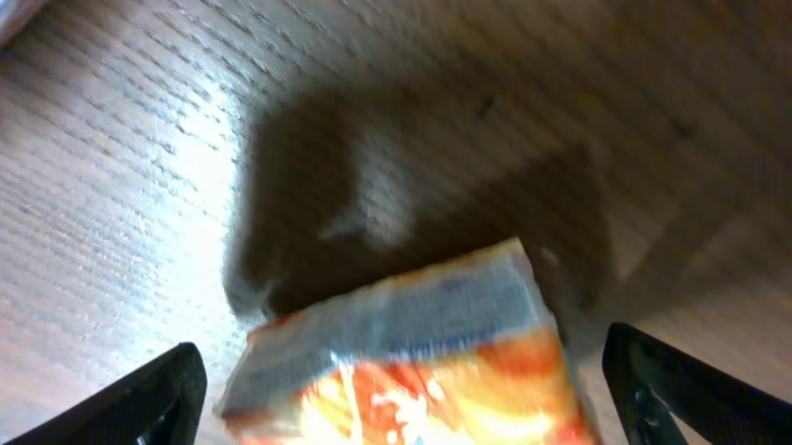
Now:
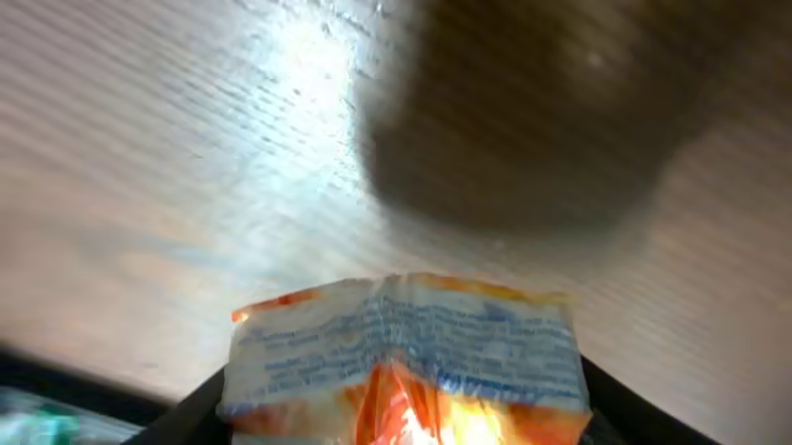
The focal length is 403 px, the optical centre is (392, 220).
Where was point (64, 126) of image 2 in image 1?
[31, 314]
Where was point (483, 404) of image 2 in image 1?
moved
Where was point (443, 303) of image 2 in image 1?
moved
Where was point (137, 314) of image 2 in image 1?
out of view
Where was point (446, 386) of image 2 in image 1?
moved
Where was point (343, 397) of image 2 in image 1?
moved
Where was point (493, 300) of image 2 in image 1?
moved
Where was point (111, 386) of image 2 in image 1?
out of view
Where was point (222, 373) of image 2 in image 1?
on the gripper
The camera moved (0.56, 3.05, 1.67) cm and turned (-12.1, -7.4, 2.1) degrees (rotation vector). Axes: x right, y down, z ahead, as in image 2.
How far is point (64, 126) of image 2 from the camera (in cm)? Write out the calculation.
Match in image 1: (31, 314)
Lens distortion: small
Without the rotation = (31, 314) rotated by (12.1, 7.4, -2.1) degrees = (125, 233)
Disparity in y = 233 - 126 = 107 px
Pixels from centre = 233 - 220 = 13 px
Depth = (focal length * move down - pixels from centre * move ahead) / disparity = (403 * 3.05 - 13 * 1.67) / 107 = (1229.15 - 21.71) / 107 = 1207.44 / 107 = 11.3 cm
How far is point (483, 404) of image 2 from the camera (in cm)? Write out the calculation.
Match in image 1: it moved, so can't triangulate
Estimated depth: about 6.2 cm
